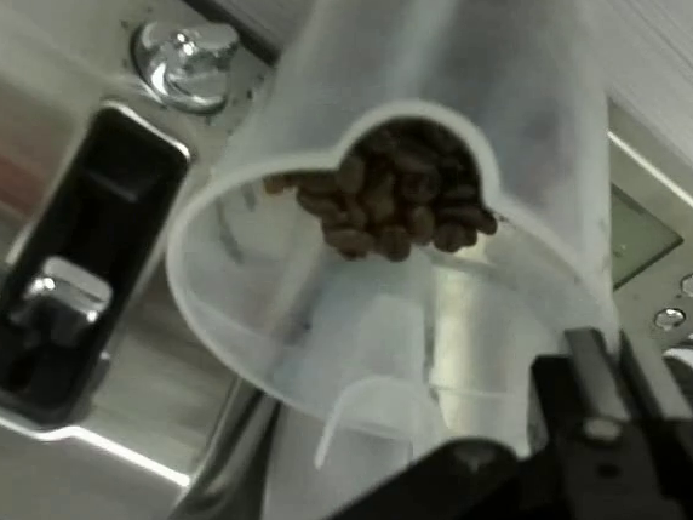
camera-to-point at (104, 268) distance - 24.2 centimetres
camera-to-point at (110, 264) distance - 24.4 centimetres
camera-to-point at (643, 207) distance - 34.1 centimetres
camera-to-point at (613, 129) distance - 32.3 centimetres
